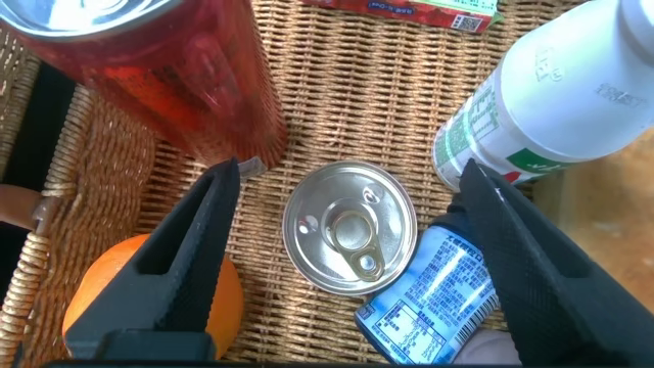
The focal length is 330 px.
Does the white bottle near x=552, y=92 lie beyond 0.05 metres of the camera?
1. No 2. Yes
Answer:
2
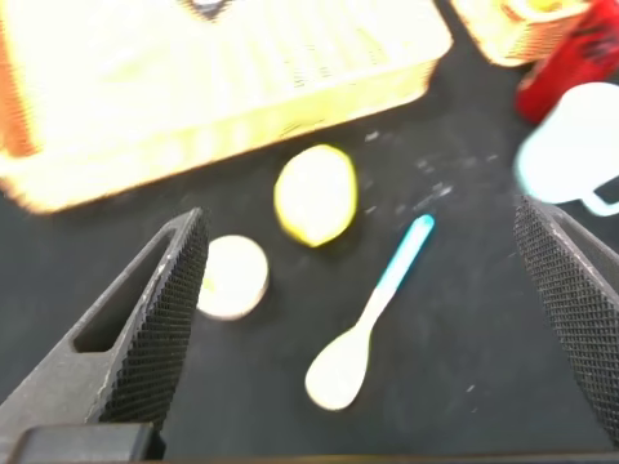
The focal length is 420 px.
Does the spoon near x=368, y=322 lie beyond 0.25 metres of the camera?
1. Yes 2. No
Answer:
1
